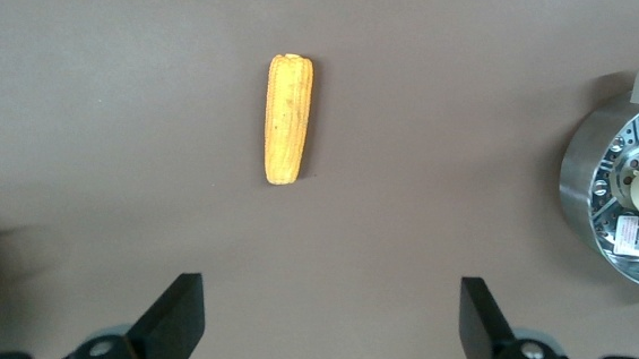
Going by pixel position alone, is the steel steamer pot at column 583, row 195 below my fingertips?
No.
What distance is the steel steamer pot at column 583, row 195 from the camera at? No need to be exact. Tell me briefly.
Estimated at 20 inches.
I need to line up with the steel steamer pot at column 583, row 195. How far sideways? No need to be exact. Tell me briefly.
11 inches right, more or less.
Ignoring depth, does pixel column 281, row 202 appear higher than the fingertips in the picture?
Yes.
